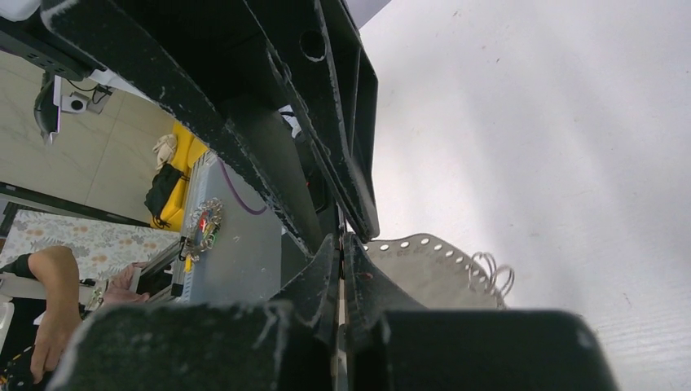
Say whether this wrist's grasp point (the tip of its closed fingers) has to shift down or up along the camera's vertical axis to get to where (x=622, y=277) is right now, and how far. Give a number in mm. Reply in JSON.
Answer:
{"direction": "down", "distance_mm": 44}

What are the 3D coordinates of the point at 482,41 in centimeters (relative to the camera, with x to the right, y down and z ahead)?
(18.0, -20.6, 45.8)

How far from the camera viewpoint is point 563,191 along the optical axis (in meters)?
0.326

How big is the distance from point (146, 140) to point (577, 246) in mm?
3125

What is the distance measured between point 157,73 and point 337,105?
0.188ft

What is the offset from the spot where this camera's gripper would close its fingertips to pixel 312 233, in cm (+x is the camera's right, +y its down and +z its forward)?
(-1.4, -0.2, 0.6)

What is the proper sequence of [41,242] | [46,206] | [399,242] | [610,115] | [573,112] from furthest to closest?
[46,206], [41,242], [399,242], [573,112], [610,115]

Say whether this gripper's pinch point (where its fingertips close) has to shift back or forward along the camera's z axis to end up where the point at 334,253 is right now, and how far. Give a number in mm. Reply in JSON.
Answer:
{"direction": "back", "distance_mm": 34}

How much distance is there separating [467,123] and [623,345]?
27.1 centimetres

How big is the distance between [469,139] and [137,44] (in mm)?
381

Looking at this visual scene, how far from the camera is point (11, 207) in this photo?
214.6 centimetres

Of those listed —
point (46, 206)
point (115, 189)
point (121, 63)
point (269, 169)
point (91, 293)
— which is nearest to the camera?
point (121, 63)

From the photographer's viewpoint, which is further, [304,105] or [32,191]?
[32,191]

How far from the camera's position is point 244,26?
4.27 inches

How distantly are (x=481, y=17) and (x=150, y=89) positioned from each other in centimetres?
48.6

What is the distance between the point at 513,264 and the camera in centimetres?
33.3

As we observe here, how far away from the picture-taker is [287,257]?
0.583 meters

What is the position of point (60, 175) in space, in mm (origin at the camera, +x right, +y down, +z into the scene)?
(-1891, -152, 2307)

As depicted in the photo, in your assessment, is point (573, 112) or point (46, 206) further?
point (46, 206)

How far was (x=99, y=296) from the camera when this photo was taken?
948 mm

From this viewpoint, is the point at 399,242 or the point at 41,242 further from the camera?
the point at 41,242

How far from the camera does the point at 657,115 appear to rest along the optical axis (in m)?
0.296

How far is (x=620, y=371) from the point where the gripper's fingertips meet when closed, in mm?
254

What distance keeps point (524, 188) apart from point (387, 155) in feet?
0.661

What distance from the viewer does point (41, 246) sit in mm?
2056

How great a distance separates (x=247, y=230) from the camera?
0.710 meters

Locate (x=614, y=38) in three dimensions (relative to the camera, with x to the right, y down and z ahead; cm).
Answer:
(26.5, -15.7, 34.3)
